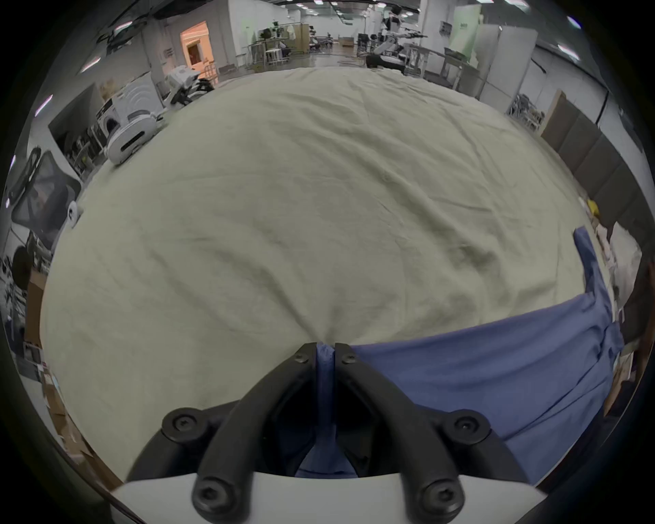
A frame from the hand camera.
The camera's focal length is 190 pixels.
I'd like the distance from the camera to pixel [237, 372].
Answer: 9.8 cm.
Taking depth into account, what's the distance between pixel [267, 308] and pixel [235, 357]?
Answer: 3.9 cm.
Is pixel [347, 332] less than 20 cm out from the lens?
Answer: Yes.
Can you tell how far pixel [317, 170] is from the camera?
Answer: 16.9 cm.
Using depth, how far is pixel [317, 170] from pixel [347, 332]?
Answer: 14.3 cm.
